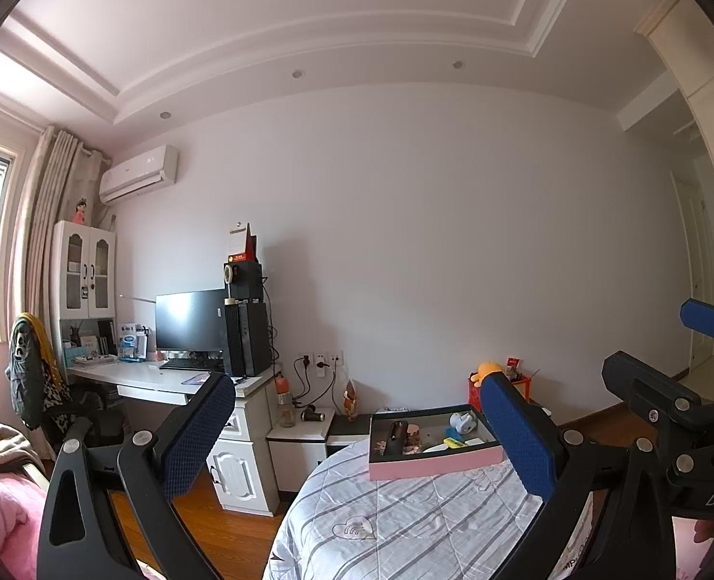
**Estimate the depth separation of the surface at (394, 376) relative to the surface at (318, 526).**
1.27 m

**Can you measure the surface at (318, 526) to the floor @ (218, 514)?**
1.24 m

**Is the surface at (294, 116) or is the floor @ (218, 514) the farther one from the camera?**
the surface at (294, 116)

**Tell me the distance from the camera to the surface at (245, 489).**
1.12 m

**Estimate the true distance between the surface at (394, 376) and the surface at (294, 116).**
1.81 m

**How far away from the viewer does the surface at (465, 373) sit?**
1.60 m

